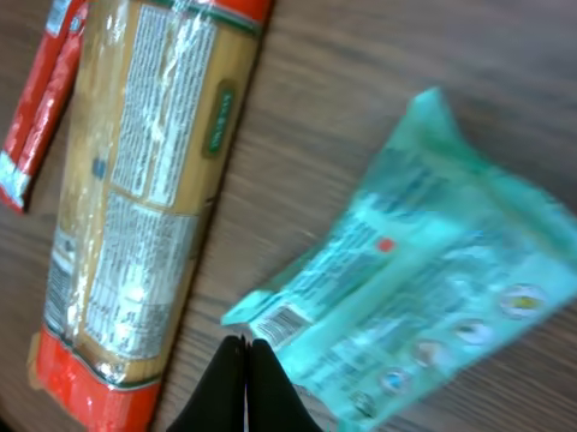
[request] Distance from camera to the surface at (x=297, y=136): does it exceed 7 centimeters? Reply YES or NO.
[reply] YES
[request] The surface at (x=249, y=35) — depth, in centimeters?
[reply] approximately 15.4 centimeters
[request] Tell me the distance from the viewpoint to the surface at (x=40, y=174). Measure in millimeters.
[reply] approximately 227 millimeters
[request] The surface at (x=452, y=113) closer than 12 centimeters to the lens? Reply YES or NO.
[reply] NO
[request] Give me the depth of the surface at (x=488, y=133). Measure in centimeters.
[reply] approximately 14.8 centimeters
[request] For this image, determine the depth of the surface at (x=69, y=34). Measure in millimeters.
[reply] approximately 190 millimeters
